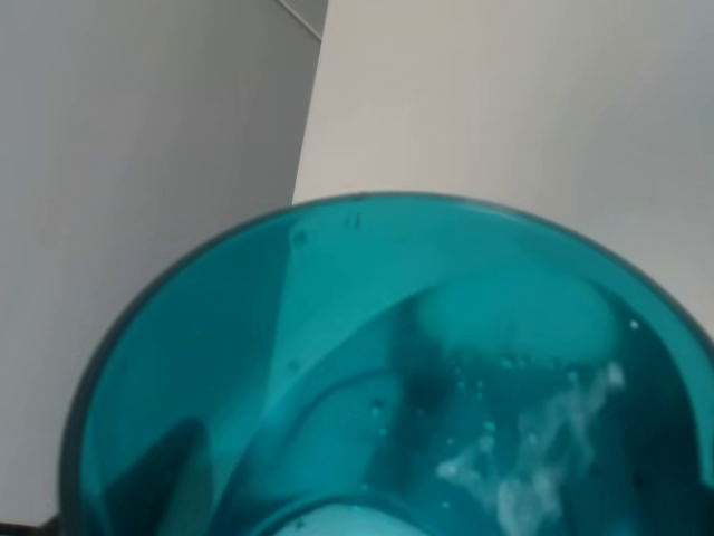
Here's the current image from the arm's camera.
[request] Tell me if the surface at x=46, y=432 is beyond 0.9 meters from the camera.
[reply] No
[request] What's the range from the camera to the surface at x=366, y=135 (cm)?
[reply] 36.4 centimeters
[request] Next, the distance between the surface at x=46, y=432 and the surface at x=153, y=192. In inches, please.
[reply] 6.5 inches
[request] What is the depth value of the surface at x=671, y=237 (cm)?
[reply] 23.7 centimeters
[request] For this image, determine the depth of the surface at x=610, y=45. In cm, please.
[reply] 28.5 centimeters
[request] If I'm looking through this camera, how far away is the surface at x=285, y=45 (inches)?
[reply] 21.7 inches
